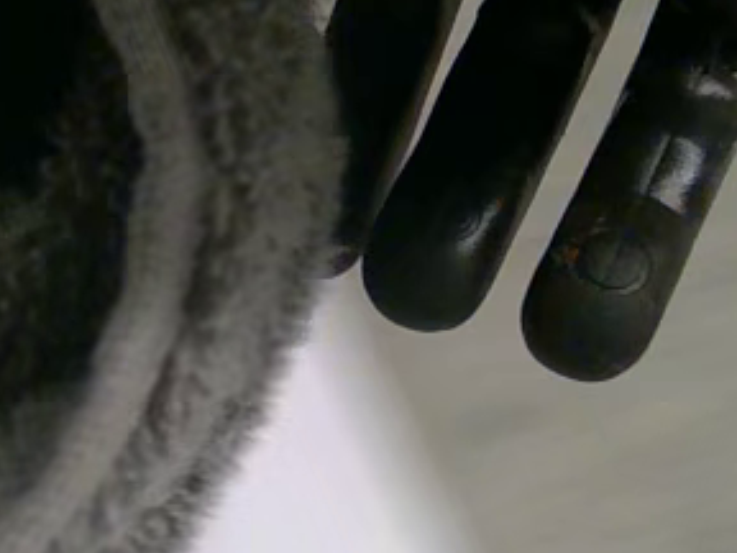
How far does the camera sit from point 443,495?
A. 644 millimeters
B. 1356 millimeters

A.

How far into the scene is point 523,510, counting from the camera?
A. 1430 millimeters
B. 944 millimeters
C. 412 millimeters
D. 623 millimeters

D.

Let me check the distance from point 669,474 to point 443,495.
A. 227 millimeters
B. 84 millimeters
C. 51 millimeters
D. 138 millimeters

D.

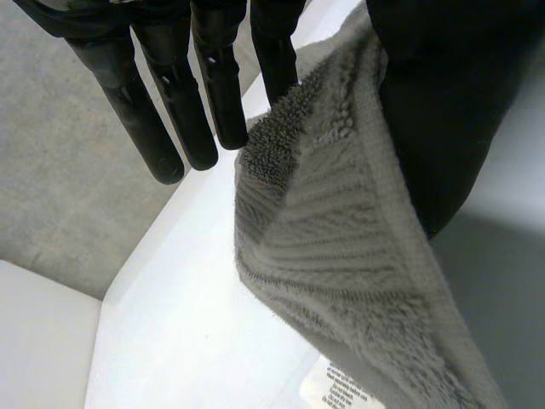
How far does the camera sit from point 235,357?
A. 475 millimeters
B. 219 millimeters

B.

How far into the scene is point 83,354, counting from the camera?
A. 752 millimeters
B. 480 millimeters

B.

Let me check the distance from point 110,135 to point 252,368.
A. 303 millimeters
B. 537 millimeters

B.

